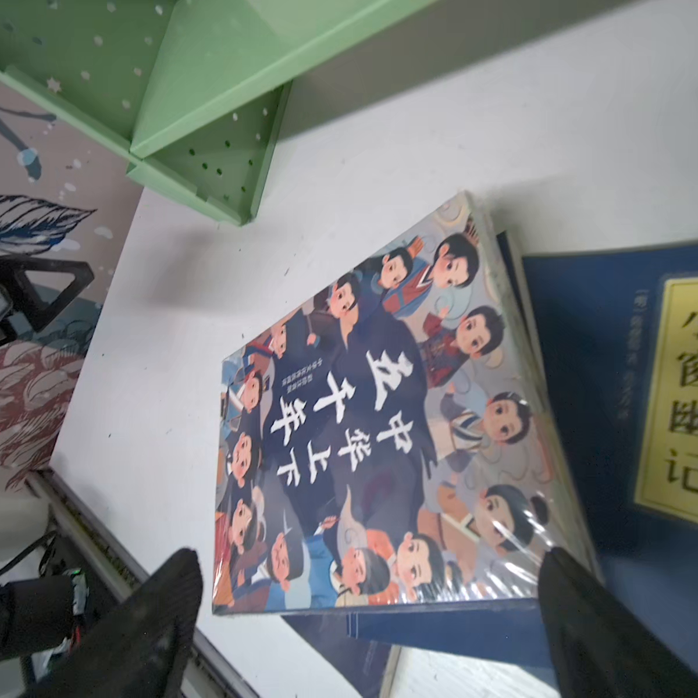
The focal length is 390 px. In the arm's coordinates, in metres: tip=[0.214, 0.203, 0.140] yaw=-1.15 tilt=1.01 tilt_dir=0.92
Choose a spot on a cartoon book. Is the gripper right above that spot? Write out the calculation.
Cartoon book: at (375, 417)
Spot straight below the gripper: (489, 542)
Offset right in the image ≈ -0.057 m
Offset up in the image ≈ 0.053 m
Image right, in the arm's axes = (cos(yaw), sin(yaw)) = (cos(-1.15), sin(-1.15)) = (0.408, -0.913)
Image up, in the arm's axes = (-sin(yaw), cos(yaw)) = (0.913, 0.408)
Move = offset right × image right + offset up × image up = -0.057 × (0.408, -0.913) + 0.053 × (0.913, 0.408) = (0.025, 0.074) m
New position = tip + move = (0.214, 0.203) + (0.025, 0.074) = (0.239, 0.277) m
Distance to move = √(0.025² + 0.074²) = 0.078 m
Lined up (within 0.02 m)? 0.078 ≥ 0.02, so no
